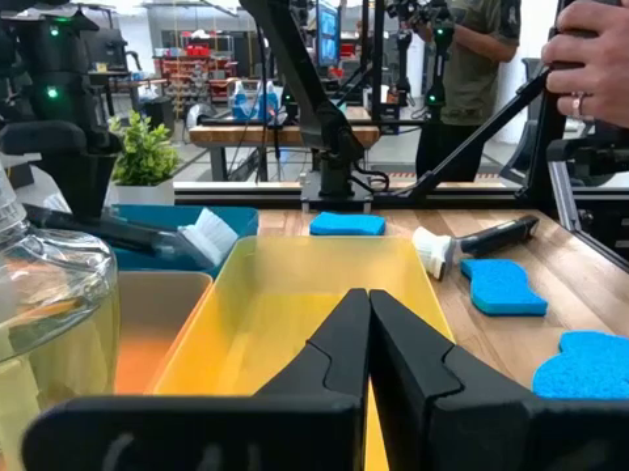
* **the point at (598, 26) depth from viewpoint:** 29 cm
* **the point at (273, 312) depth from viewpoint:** 46 cm
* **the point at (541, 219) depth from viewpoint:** 74 cm
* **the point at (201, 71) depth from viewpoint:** 400 cm
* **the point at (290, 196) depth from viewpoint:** 84 cm
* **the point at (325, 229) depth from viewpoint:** 66 cm
